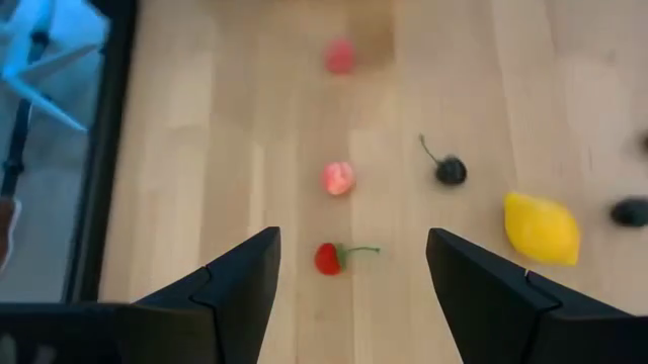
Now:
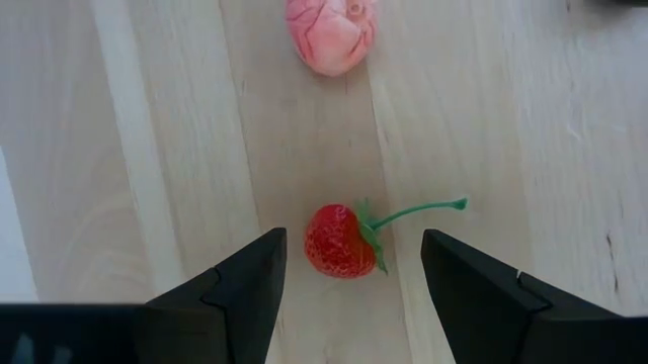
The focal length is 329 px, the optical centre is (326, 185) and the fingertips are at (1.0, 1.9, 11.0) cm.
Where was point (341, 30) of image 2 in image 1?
[338, 181]
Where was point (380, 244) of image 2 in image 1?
[346, 262]
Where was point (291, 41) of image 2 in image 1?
[322, 180]
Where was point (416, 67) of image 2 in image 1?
[370, 196]
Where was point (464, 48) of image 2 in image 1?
[391, 191]
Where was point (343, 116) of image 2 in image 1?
[338, 210]
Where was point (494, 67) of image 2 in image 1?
[403, 199]
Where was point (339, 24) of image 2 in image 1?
[339, 180]
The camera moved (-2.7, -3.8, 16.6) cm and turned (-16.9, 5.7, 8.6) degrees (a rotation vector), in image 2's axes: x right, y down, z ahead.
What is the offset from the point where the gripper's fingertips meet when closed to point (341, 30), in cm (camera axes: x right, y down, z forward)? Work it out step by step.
Match in image 1: (338, 181)
Lens distortion: small
Corrected for the turn = (338, 181) rotated by (16.9, -5.7, -8.6) degrees = (297, 82)
Parallax in y = 82 − 30 = 52 px
Pixels from centre = 82 − 185 = -103 px
Depth = (focal length × move down − pixels from centre × move ahead) / parallax = (329 × (-3.8) − (-103) × 16.6) / 52 = (-1250.2 − (-1709.8)) / 52 = 459.6 / 52 = 8.8 cm
Right of the camera = (x − centre x) × depth / focal length = (341 − 326) × 8.8 / 329 = 0.4 cm
Down from the camera = (y − centre y) × depth / focal length = (30 − 185) × 8.8 / 329 = -4.1 cm
Offset = (right, down, depth) − fingertips = (0.4, -4.1, 8.8) − (1.0, 1.9, 11.0) = (-0.6, -6.0, -2.2) cm
Between the fingers? no
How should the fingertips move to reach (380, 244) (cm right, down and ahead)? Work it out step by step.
Match in image 1: (346, 262)
Lens distortion: small
Corrected for the turn = (346, 262) rotated by (16.9, -5.7, -8.6) degrees = (317, 162)
Parallax in y = 162 − 244 = -82 px
Pixels from centre = 162 − 185 = -23 px
Depth = (focal length × move down − pixels from centre × move ahead) / parallax = (329 × (-3.8) − (-23) × 16.6) / (-82) = (-1250.2 − (-381.8)) / (-82) = -868.4 / (-82) = 10.6 cm
Right of the camera = (x − centre x) × depth / focal length = (380 − 326) × 10.6 / 329 = 1.7 cm
Down from the camera = (y − centre y) × depth / focal length = (244 − 185) × 10.6 / 329 = 1.9 cm
Offset = (right, down, depth) − fingertips = (1.7, 1.9, 10.6) − (1.0, 1.9, 11.0) = (0.7, 0.0, -0.4) cm
Between the fingers? yes
